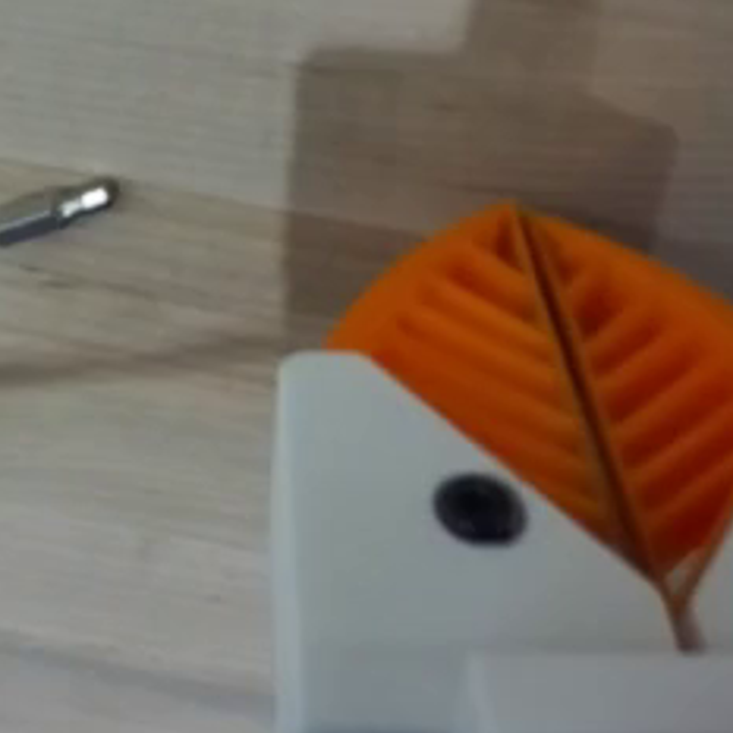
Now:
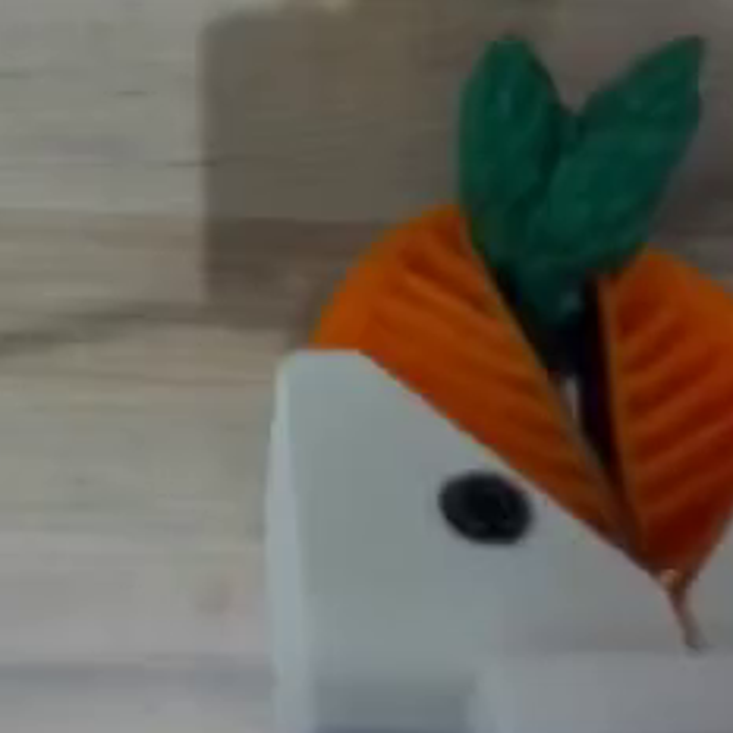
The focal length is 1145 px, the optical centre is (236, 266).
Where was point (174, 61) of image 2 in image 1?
[498, 81]
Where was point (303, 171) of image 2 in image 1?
[604, 216]
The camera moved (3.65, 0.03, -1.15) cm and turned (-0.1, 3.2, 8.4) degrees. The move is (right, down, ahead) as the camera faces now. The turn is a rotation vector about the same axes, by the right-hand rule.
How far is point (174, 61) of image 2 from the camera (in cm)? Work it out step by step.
Same point in image 1: (498, 81)
Lens distortion: small
Without the rotation = (498, 81) rotated by (0.1, -3.2, -8.4) degrees = (402, 50)
Parallax in x = 402 - 174 = 228 px
Pixels from centre = 402 - 236 = 166 px
Depth = (focal length * move right - pixels from centre * move ahead) / parallax = (1145 * 3.65 - 166 * (-1.15)) / 228 = (4179.25 - (-190.9)) / 228 = 4370.15 / 228 = 19.2 cm
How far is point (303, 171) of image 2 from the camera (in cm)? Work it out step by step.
Same point in image 1: (604, 216)
Lens distortion: small
Without the rotation = (604, 216) rotated by (0.1, -3.2, -8.4) degrees = (524, 167)
Parallax in x = 524 - 303 = 221 px
Pixels from centre = 524 - 236 = 288 px
Depth = (focal length * move right - pixels from centre * move ahead) / parallax = (1145 * 3.65 - 288 * (-1.15)) / 221 = (4179.25 - (-331.2)) / 221 = 4510.45 / 221 = 20.4 cm
